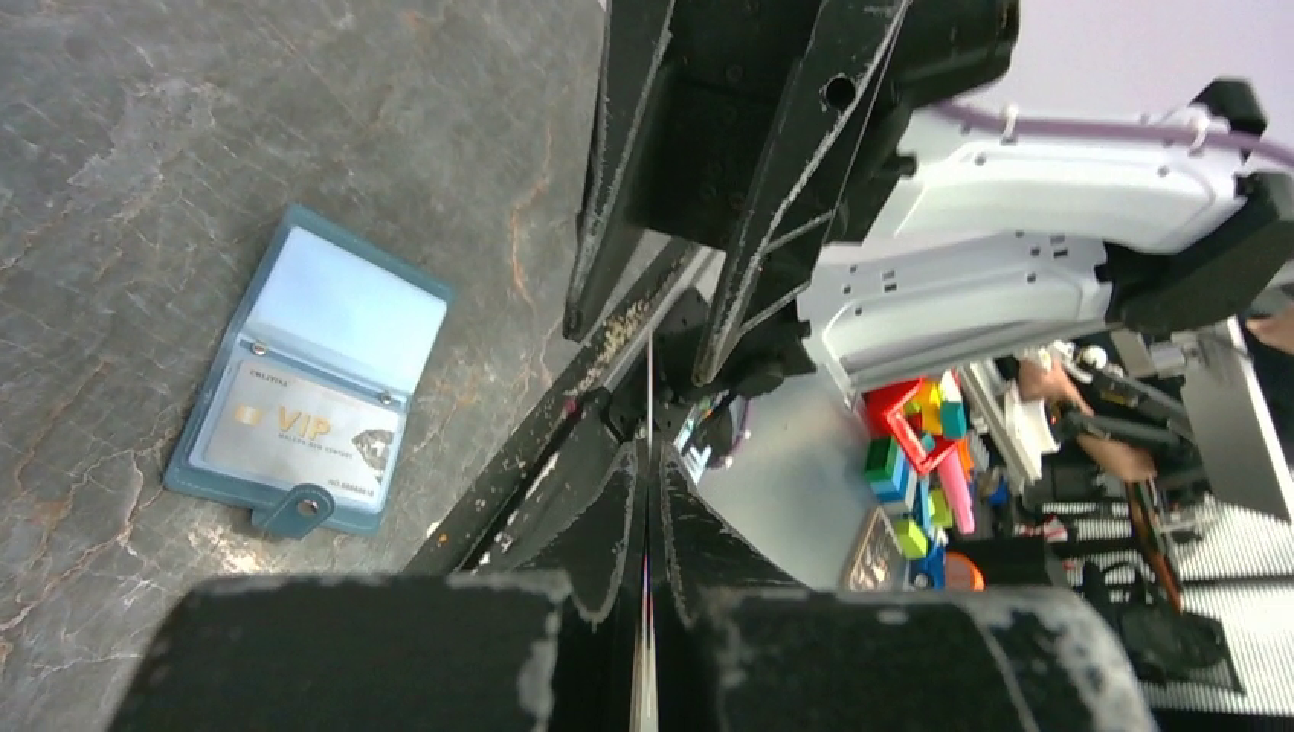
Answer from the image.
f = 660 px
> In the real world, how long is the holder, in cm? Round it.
16 cm.
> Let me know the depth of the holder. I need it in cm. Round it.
37 cm.
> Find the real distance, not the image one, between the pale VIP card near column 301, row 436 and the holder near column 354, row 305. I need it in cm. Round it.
8 cm.
